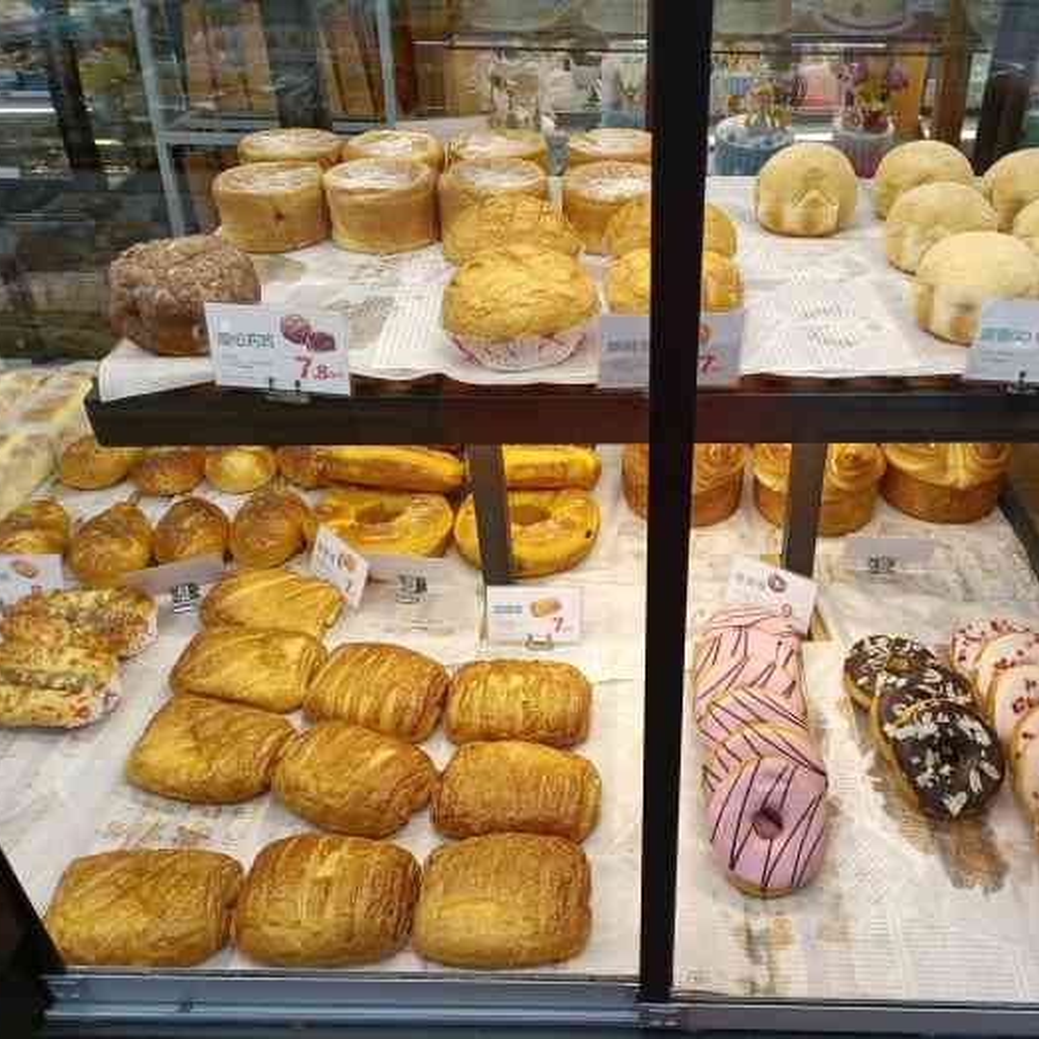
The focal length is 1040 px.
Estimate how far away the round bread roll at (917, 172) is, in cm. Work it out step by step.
Edges: (871, 197), (969, 160)
Physical span: about 9.4 cm
Apparent span = sqrt((969 - 871)^2 + (197 - 160)^2) = 105 px
Distance = focal length * physical span / apparent span = 1040 * 9.4 / 105 = 93.1 cm
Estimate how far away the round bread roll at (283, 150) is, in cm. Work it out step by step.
Edges: (237, 143), (342, 149)
Physical span: about 10.3 cm
Apparent span = sqrt((342 - 237)^2 + (149 - 143)^2) = 105 px
Distance = focal length * physical span / apparent span = 1040 * 10.3 / 105 = 102.0 cm
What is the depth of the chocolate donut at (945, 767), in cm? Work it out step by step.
Edges: (945, 699), (945, 820)
Physical span: about 9.2 cm
Apparent span = 820 - 699 = 121 px
Distance = focal length * physical span / apparent span = 1040 * 9.2 / 121 = 79.1 cm
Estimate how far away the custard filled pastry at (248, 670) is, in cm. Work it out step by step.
Edges: (182, 651), (313, 677)
Physical span: about 11.1 cm
Apparent span = sqrt((313 - 182)^2 + (677 - 651)^2) = 134 px
Distance = focal length * physical span / apparent span = 1040 * 11.1 / 134 = 86.1 cm
